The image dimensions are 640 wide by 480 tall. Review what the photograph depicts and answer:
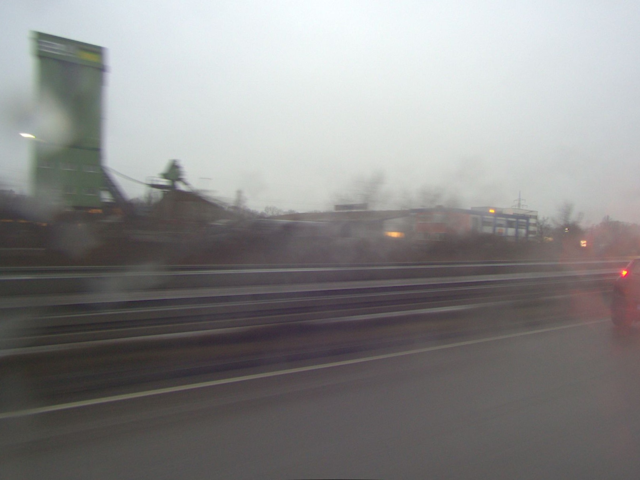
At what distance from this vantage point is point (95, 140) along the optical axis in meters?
55.0

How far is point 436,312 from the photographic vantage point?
8114 mm

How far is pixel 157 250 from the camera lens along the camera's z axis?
61.1 ft

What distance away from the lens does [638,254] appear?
5.95 meters

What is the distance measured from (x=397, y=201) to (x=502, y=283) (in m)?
26.3

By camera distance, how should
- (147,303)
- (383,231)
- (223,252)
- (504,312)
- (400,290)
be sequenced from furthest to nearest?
(383,231), (223,252), (504,312), (400,290), (147,303)

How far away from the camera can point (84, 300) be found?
521 centimetres

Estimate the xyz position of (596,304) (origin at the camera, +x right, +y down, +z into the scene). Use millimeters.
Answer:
(3731, 835, 5142)

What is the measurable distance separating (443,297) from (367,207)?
2241cm

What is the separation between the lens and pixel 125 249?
58.5 feet

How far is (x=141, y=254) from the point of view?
1825cm

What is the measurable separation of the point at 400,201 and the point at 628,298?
93.8ft

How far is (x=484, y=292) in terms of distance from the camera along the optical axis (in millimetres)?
7932

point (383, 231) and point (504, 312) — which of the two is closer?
point (504, 312)

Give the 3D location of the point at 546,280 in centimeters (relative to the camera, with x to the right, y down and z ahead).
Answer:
(540, 93, 913)

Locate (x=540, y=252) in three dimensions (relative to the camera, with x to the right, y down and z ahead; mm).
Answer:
(19289, 1048, 33581)

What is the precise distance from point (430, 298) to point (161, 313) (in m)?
4.61

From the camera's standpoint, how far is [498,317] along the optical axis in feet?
24.8

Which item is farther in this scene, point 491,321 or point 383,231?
point 383,231

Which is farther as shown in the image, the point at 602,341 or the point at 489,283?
the point at 489,283

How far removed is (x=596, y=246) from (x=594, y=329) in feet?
4.32

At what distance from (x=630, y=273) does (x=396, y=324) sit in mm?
3800

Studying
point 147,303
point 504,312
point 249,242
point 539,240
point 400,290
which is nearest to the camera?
point 147,303
